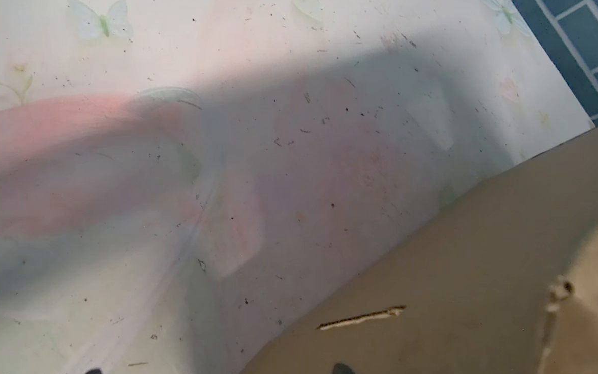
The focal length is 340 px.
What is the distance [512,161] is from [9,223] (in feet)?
1.61

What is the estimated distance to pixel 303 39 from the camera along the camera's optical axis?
1.052 ft

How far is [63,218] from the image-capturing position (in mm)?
167

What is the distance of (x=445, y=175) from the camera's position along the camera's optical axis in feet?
1.24

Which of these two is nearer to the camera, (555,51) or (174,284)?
(174,284)

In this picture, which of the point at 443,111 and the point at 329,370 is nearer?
the point at 329,370

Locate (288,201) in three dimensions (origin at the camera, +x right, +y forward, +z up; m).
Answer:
(-0.010, 0.260, -0.011)

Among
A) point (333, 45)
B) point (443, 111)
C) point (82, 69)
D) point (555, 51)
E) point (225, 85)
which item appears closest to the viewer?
point (82, 69)

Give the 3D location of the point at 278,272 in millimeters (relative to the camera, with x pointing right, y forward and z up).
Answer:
(-16, 238, -55)

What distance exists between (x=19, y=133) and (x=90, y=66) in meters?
0.06

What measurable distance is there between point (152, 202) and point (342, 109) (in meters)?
0.19

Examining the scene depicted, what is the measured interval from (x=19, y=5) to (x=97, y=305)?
0.606 feet

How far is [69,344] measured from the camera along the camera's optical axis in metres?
0.15

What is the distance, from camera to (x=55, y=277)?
157mm

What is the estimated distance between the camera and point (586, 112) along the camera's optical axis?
672 mm

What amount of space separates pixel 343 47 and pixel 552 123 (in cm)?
34.1

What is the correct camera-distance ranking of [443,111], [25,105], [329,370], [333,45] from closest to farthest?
1. [329,370]
2. [25,105]
3. [333,45]
4. [443,111]

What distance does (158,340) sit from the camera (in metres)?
0.18

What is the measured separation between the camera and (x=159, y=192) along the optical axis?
0.666ft

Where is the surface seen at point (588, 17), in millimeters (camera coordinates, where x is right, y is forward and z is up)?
(407, 623, 233)

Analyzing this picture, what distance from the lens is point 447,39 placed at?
46.1 centimetres

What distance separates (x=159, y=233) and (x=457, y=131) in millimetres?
337

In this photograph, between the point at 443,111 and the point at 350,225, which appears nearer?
the point at 350,225
